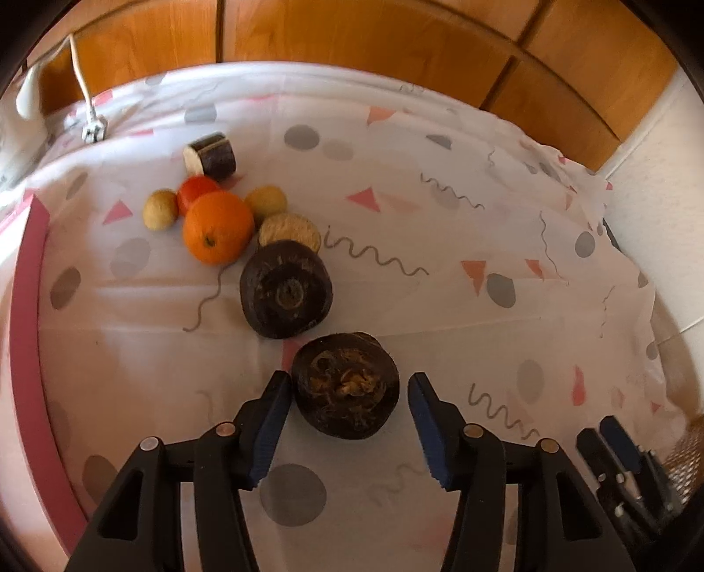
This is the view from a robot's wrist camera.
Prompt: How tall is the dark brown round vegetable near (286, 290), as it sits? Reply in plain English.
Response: Its top is 3.4 cm up.

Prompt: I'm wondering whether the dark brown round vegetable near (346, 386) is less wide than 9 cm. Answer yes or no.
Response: yes

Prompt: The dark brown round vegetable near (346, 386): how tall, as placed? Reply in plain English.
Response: I'd say 2.5 cm.

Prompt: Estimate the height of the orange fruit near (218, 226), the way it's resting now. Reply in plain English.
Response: Its top is 3.2 cm up.

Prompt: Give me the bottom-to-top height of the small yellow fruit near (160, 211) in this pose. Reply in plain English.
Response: Its top is 2.1 cm up.

